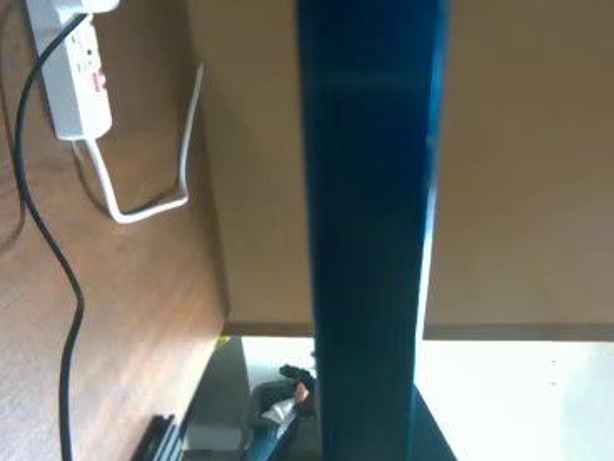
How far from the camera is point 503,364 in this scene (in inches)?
103.21

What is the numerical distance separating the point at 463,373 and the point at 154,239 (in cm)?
231.0

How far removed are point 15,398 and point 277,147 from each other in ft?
1.835

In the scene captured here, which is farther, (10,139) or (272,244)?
(272,244)

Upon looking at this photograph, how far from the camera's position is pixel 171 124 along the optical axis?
0.753 meters

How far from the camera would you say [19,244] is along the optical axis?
433 mm

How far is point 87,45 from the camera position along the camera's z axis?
0.486 m

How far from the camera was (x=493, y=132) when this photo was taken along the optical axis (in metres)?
0.802

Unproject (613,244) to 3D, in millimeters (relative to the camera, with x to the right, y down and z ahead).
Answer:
(500, 24, 829)

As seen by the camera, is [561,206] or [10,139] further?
[561,206]

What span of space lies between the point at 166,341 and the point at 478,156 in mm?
520

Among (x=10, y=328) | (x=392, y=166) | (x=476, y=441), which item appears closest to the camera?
(x=392, y=166)

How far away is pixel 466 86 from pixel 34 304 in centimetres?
62.7

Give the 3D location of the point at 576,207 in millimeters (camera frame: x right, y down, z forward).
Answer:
(431, -36, 818)

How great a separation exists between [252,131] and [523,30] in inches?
17.47

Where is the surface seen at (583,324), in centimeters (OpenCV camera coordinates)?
(47.2, 16.2, 87.7)

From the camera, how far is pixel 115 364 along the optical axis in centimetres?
57.7

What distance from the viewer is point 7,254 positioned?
1.377 ft

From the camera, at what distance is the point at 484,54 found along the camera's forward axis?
0.770 m

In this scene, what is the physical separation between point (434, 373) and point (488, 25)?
220.5 cm

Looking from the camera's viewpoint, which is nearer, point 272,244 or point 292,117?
point 292,117

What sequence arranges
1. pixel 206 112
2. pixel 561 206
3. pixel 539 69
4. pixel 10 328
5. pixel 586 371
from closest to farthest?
pixel 10 328 → pixel 539 69 → pixel 561 206 → pixel 206 112 → pixel 586 371

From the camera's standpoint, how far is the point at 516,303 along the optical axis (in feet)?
2.898
